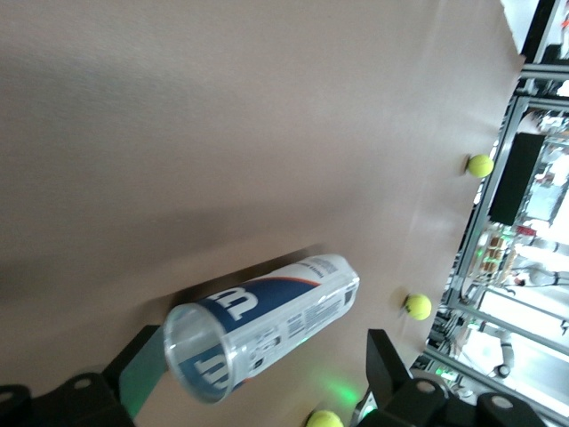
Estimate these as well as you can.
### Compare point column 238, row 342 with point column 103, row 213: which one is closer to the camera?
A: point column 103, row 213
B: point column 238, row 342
A

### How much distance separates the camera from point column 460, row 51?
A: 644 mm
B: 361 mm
A

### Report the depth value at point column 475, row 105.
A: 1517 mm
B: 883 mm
B

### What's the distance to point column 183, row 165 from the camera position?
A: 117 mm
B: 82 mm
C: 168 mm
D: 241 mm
D

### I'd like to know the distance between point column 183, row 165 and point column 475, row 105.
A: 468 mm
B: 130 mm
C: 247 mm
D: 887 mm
D

